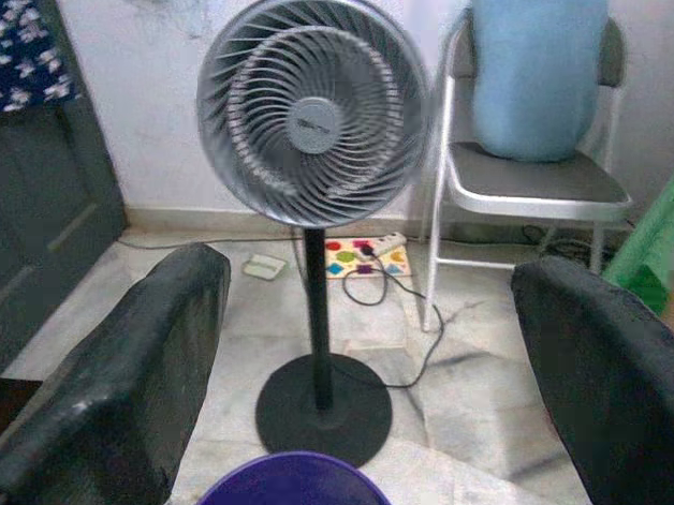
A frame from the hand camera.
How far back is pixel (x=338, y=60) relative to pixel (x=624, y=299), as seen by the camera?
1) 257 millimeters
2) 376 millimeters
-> 2
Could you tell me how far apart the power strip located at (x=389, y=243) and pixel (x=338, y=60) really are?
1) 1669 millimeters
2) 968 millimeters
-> 2
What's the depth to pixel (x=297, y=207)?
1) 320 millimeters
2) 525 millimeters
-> 2
